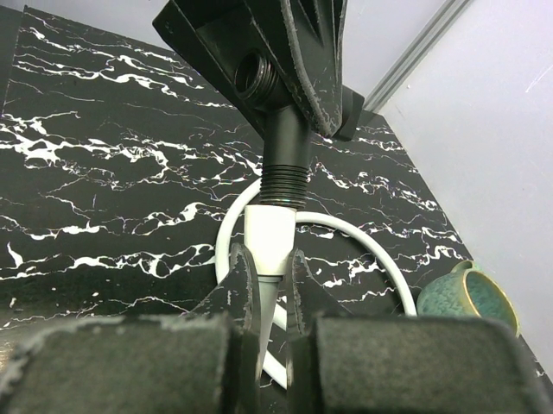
1. How far into the scene is the point at [118, 282], counting from the camera? No need to be exact.
292 millimetres.
2. Please report the distance between the lens and the point at [246, 82]. No need to be exact.
138 millimetres.
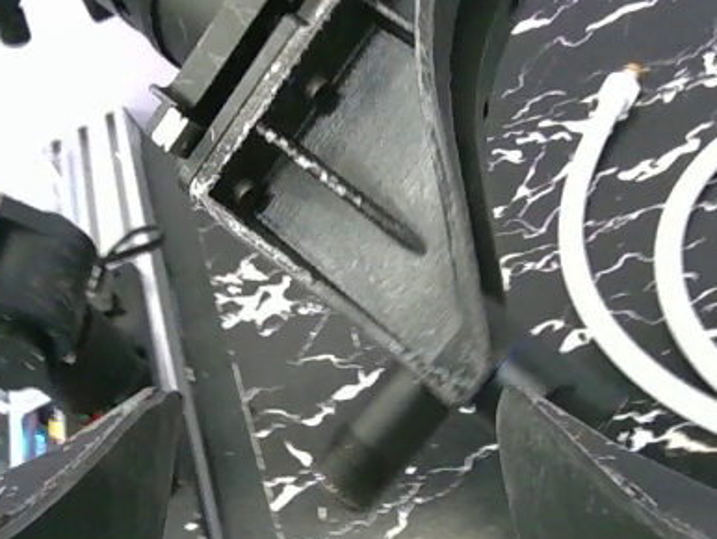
3. How far into the scene is the point at [433, 506], counting from the camera? No need to be exact.
378 millimetres.
4. Please report the distance between the lens and the point at [205, 112]. No need to be exact.
177 millimetres.
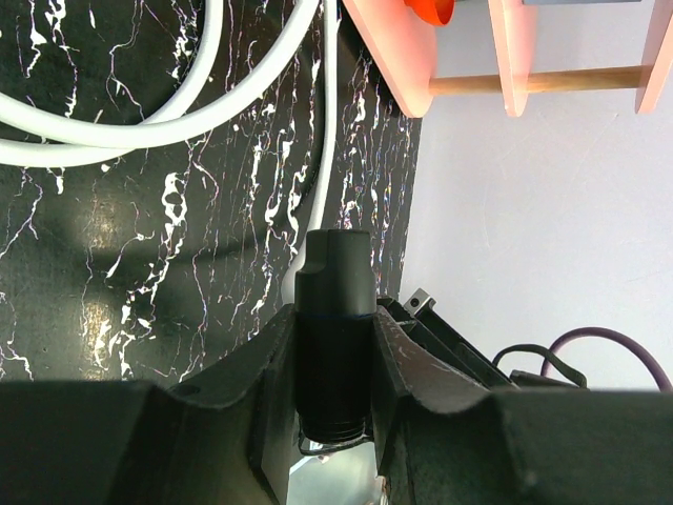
5. How far into the scene is the point at [211, 62], counting from the camera? No need to be exact.
336 millimetres.
6. Please report the distance between the lens and the point at [629, 363]. No need to be exact.
712 millimetres.
